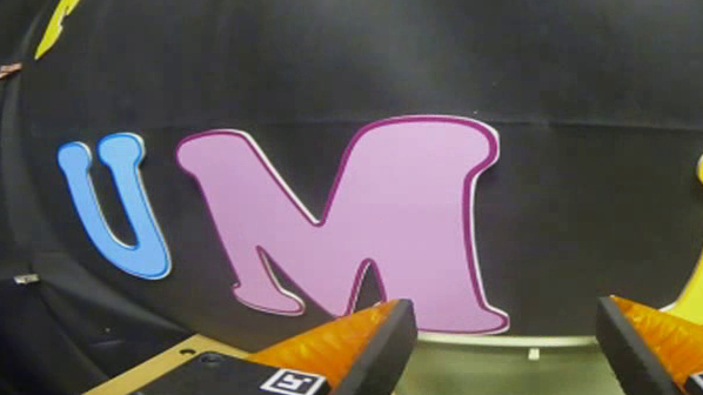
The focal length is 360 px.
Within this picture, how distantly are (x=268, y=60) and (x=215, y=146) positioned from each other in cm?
13.0

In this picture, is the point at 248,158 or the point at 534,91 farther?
the point at 248,158

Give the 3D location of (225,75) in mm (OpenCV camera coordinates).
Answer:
(-155, -139, 343)

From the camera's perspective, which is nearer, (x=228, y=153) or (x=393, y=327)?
(x=393, y=327)

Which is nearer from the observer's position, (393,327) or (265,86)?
(393,327)

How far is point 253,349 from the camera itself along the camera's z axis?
1.947 feet

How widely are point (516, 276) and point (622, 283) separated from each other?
106 mm

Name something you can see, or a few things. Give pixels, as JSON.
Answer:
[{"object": "raised lid", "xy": [502, 380]}]

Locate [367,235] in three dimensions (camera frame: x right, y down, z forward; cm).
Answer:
(1.4, 4.0, 33.8)

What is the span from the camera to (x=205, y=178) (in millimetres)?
412

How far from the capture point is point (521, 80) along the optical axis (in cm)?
22.8

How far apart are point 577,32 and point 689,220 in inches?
8.37

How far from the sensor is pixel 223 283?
1.634 feet

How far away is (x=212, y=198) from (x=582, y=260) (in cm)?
42.0

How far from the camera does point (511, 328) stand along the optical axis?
0.322 m

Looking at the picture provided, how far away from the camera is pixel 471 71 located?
0.791ft

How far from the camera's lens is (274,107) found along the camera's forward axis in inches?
12.89

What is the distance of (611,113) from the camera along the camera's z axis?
205mm
